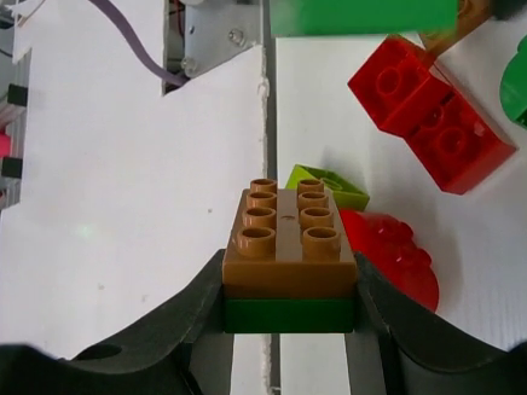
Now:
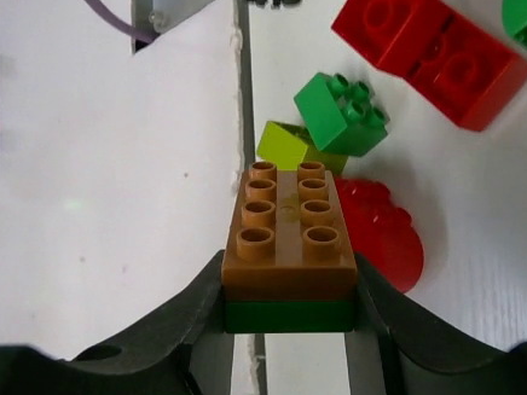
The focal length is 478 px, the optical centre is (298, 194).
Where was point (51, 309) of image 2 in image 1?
[65, 336]
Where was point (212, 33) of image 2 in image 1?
[240, 80]
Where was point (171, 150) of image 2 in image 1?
[195, 187]
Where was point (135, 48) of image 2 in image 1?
[166, 90]
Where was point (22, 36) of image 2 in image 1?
[53, 72]
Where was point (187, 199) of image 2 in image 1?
[210, 234]
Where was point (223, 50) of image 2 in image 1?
[250, 97]
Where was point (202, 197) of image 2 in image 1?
[224, 232]
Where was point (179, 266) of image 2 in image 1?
hidden
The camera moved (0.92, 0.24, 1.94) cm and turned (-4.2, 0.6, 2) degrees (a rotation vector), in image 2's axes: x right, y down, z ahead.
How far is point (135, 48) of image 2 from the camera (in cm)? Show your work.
In image 1: (166, 90)
Lens distortion: small
Corrected for the turn = (166, 90) rotated by (4.2, -0.6, -2) degrees = (154, 57)
Disparity in x = 154 − 135 = 19 px
Pixels from centre = 154 − 298 = -144 px
Depth = (focal length × move right − pixels from centre × move ahead) / disparity = (478 × 0.92 − (-144) × 1.94) / 19 = (439.76 − (-279.36)) / 19 = 719.12 / 19 = 37.8 cm
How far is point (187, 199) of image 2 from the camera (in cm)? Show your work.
In image 1: (210, 234)
Lens distortion: small
Corrected for the turn = (210, 234) rotated by (4.2, -0.6, -2) degrees = (206, 202)
Disparity in x = 206 − 187 = 19 px
Pixels from centre = 206 − 298 = -92 px
Depth = (focal length × move right − pixels from centre × move ahead) / disparity = (478 × 0.92 − (-92) × 1.94) / 19 = (439.76 − (-178.48)) / 19 = 618.24 / 19 = 32.5 cm
